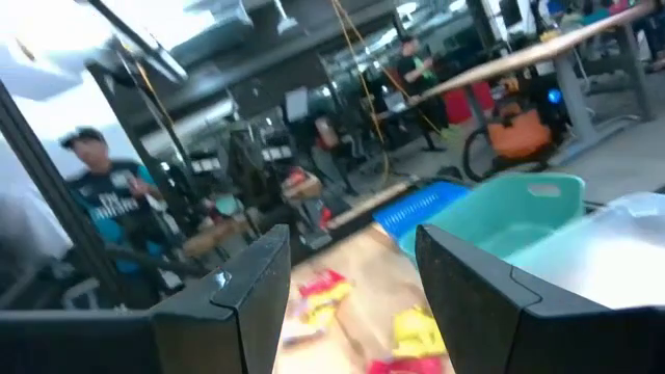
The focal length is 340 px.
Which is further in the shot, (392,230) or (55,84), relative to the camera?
(55,84)

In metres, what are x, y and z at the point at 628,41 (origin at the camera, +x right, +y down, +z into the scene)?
(2.129, -1.029, 2.396)

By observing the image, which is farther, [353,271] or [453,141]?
[453,141]

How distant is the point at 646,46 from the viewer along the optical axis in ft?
8.581

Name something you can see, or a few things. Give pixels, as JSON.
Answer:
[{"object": "person", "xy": [99, 203]}]

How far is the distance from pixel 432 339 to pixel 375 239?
359mm

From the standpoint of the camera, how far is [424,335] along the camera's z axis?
1.183 ft

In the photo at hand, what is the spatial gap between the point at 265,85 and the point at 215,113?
673 mm

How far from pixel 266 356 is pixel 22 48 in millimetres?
3246

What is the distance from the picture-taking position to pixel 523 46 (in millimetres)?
3400

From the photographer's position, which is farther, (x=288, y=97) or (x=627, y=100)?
(x=288, y=97)

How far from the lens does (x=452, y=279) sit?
8.4 centimetres

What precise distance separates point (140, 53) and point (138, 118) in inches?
24.75

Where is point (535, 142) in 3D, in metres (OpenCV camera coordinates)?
(1.644, -0.340, 2.689)

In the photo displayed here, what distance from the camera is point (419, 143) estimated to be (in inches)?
176.11

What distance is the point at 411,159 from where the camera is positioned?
14.086 ft

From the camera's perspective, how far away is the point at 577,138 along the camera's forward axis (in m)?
2.543

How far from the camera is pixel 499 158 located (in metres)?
2.863
